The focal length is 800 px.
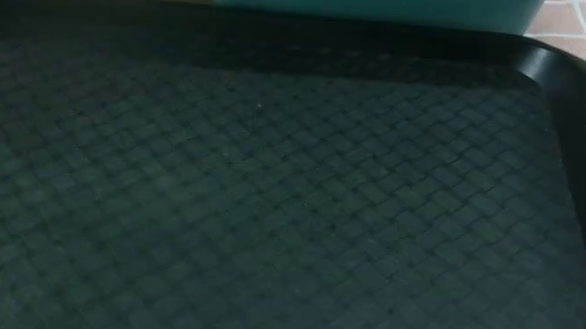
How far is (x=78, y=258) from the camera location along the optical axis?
309 mm

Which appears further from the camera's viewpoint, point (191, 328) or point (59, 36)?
point (59, 36)

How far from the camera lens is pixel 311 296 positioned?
0.298m

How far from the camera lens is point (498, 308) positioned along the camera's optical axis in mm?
296

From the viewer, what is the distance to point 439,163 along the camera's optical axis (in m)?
0.358

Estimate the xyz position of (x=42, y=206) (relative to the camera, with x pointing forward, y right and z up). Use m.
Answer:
(0.329, -0.098, -0.016)

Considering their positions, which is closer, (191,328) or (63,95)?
(191,328)

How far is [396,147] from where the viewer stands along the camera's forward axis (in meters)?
0.365

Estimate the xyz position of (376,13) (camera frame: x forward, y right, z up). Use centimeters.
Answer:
(41.8, 4.4, 7.9)

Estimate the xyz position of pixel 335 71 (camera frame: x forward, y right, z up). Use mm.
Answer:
(409, 21, 48)

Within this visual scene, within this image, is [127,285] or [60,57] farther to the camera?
[60,57]

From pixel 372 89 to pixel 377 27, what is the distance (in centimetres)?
3.7

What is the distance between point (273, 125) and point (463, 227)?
0.334ft

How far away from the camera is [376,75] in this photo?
1.339ft

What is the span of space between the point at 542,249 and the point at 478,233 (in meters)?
0.027

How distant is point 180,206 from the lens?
33.1cm

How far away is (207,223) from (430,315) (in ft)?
0.312

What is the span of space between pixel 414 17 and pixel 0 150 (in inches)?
8.26

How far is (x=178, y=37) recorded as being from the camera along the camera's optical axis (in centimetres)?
42.3

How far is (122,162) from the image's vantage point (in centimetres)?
35.0

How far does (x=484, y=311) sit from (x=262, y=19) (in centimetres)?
19.7
